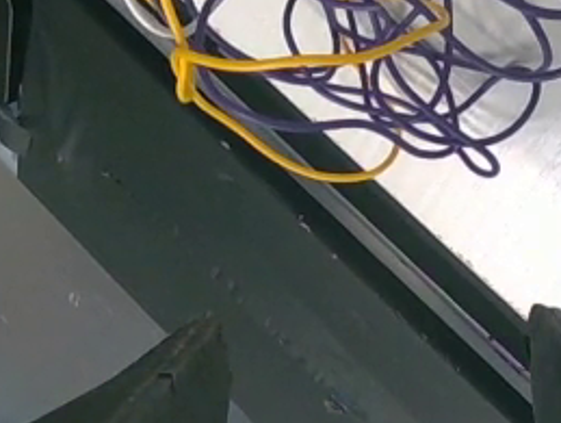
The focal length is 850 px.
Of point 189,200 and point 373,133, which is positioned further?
point 189,200

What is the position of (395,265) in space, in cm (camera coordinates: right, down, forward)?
(3.8, 1.8, 27.5)

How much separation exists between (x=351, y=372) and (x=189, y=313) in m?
0.09

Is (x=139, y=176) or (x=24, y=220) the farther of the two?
(x=24, y=220)

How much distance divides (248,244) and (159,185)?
0.153 feet

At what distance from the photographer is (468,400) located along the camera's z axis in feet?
0.91

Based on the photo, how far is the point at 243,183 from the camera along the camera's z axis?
0.30 metres

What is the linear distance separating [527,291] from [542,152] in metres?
0.05

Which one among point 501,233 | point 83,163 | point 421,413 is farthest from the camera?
point 83,163

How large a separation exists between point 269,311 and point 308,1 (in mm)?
131

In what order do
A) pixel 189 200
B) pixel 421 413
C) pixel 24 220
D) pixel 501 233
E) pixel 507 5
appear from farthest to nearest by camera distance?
1. pixel 24 220
2. pixel 189 200
3. pixel 421 413
4. pixel 501 233
5. pixel 507 5

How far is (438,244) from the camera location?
0.26m

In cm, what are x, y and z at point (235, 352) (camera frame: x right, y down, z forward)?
(-1.9, 5.9, 35.7)

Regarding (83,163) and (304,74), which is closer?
(304,74)

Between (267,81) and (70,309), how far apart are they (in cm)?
23.3

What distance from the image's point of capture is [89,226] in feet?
1.28

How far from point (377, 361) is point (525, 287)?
7.6 cm

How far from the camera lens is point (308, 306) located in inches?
12.15

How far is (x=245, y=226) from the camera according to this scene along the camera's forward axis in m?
0.31

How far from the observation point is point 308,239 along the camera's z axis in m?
0.29

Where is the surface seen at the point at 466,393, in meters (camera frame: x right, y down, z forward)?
(0.062, 0.061, 0.276)

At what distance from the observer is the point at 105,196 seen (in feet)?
1.21

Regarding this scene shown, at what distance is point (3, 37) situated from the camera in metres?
0.35
